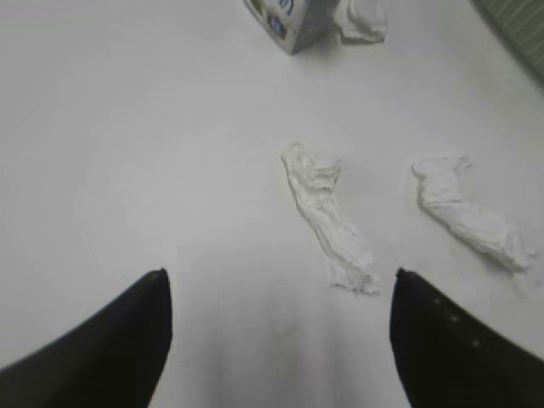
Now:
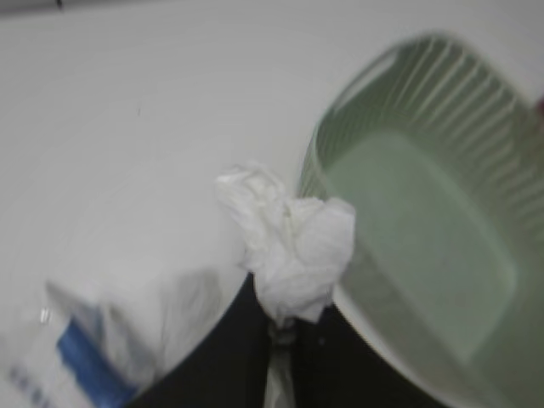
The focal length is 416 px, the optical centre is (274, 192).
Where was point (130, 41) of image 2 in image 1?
out of view
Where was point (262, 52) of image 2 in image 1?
out of view
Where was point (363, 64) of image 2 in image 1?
out of view
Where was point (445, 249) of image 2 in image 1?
out of view
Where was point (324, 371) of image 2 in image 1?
on the gripper
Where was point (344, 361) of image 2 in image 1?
on the gripper
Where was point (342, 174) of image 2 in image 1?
out of view
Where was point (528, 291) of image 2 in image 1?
out of view
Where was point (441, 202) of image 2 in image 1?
out of view
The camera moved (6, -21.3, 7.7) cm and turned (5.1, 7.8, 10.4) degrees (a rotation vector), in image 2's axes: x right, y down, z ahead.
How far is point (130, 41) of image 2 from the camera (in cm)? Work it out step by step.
Same point in image 1: out of view, so can't triangulate
Depth ≈ 36.4 cm
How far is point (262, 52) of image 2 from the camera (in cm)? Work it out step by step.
Same point in image 1: out of view, so can't triangulate
Depth ≈ 38.9 cm
